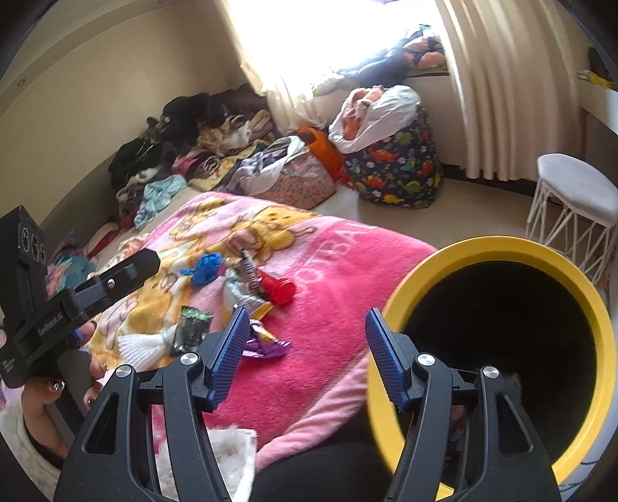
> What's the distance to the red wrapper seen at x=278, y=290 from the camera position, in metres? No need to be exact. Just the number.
0.28
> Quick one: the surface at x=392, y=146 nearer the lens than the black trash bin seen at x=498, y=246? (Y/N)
N
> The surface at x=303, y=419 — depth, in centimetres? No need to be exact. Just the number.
19
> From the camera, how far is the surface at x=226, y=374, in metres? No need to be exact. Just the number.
0.08
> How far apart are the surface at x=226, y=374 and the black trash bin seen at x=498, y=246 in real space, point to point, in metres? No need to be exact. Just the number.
0.27
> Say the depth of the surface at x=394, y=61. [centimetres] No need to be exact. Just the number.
90
